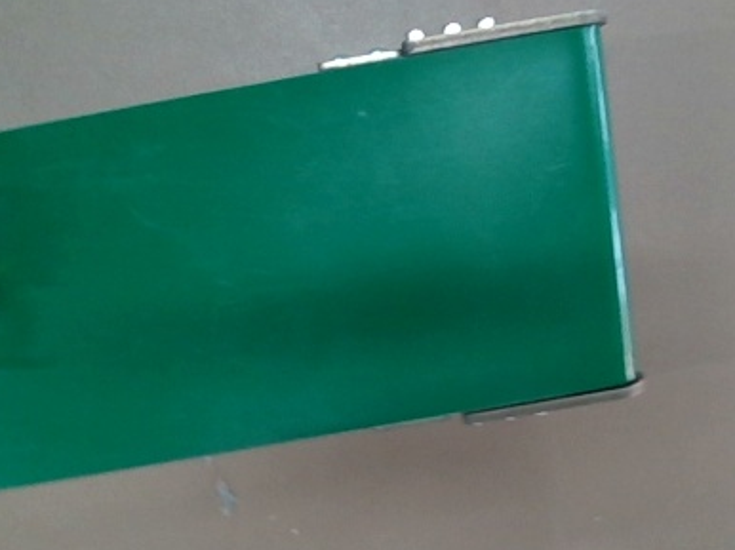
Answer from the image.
What's nearer the camera in this picture, point x=461, y=204 or point x=636, y=240?
[A] point x=636, y=240 [B] point x=461, y=204
Answer: [B]
Quick check: how far is point x=208, y=162 from point x=671, y=294?
[A] 237 millimetres [B] 164 millimetres
Answer: [A]
Which is the more distant of point x=671, y=294 and point x=208, y=162?
[A] point x=208, y=162 [B] point x=671, y=294
Answer: [B]
Less than 100 millimetres between the lens and point x=526, y=82?
[A] Yes [B] No
Answer: [B]
Please tell me the depth of point x=75, y=214 as seen from the camera.
[A] 305 millimetres [B] 64 millimetres [C] 30 millimetres [D] 140 millimetres
Answer: [A]
Compute the depth of point x=454, y=303 in camera coordinates.
[A] 307 millimetres [B] 186 millimetres
Answer: [A]
What's the length of the vector from point x=636, y=240 to point x=526, y=82?
[A] 57 millimetres [B] 121 millimetres [C] 257 millimetres [D] 546 millimetres
Answer: [B]
